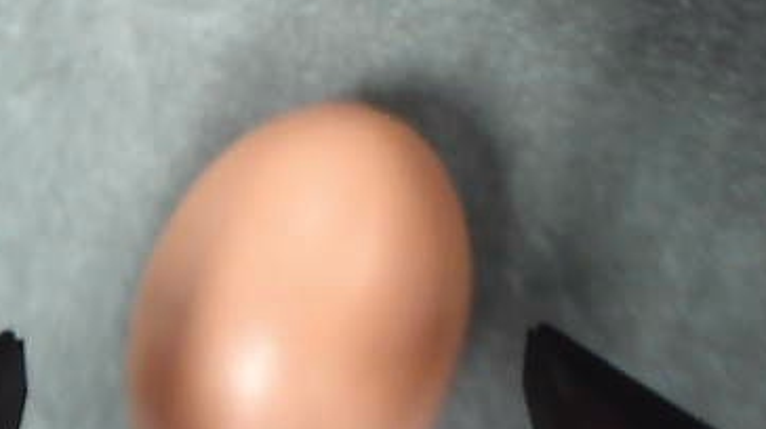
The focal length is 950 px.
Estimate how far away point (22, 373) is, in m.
0.124
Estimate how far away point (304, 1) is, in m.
0.160
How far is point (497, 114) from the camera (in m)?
0.151
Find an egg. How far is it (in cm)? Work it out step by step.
Position in the image: (304, 324)
Edge pixels: (147, 269), (448, 382)
Apparent span = sqrt((448 - 147)^2 + (382 - 269)^2) = 322 px
Actual span: about 4.3 cm
Distance from the camera = focal length * actual span / apparent span = 950 * 4.3 / 322 = 12.7 cm
